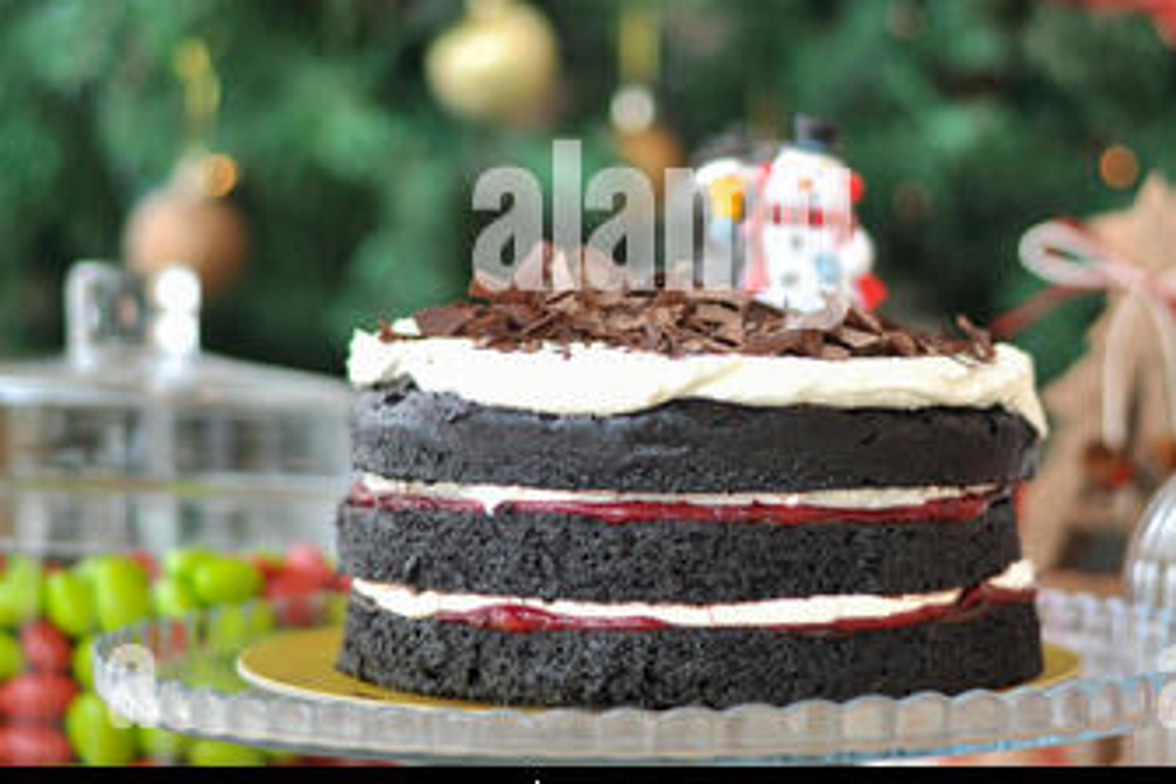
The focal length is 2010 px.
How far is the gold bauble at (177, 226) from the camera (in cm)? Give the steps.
Opposite edges: (208, 154), (208, 298)
True span ~ 20.0 cm
Span in pixels = 298 - 154 = 144 px
Distance = focal length * true span / span in pixels = 2010 * 20.0 / 144 = 279.2 cm
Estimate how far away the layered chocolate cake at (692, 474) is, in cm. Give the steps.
Opposite edges: (338, 509), (1015, 505)
True span ~ 36.9 cm
Span in pixels = sqrt((1015 - 338)**2 + (509 - 505)**2) = 677 px
Distance = focal length * true span / span in pixels = 2010 * 36.9 / 677 = 109.6 cm
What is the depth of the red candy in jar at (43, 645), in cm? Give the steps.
Opposite edges: (43, 619), (43, 672)
True span ~ 3.6 cm
Span in pixels = 672 - 619 = 53 px
Distance = focal length * true span / span in pixels = 2010 * 3.6 / 53 = 136.5 cm
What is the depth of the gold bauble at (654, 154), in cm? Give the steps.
Opposite edges: (613, 134), (666, 184)
True span ~ 9.7 cm
Span in pixels = sqrt((666 - 613)**2 + (184 - 134)**2) = 73 px
Distance = focal length * true span / span in pixels = 2010 * 9.7 / 73 = 267.1 cm
